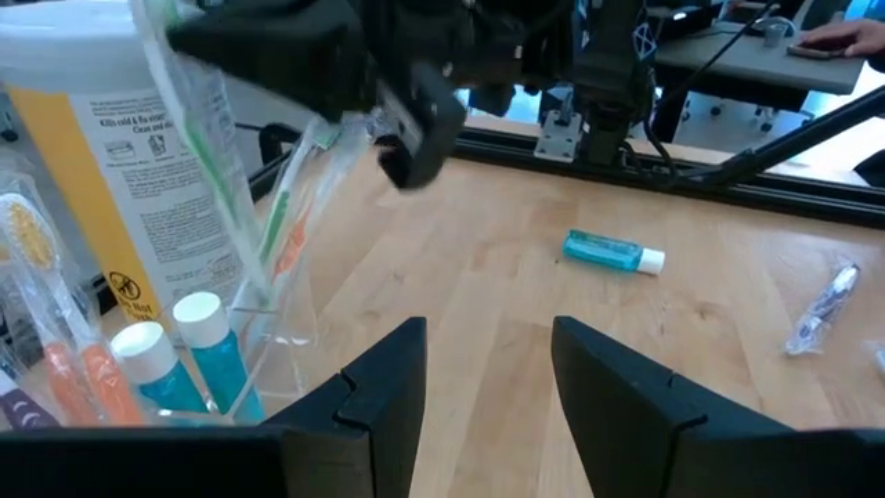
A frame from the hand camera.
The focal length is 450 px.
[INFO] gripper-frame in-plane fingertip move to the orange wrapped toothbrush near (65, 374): left by 17 centimeters and down by 5 centimeters
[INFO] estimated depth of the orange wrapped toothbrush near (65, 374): 18 centimeters
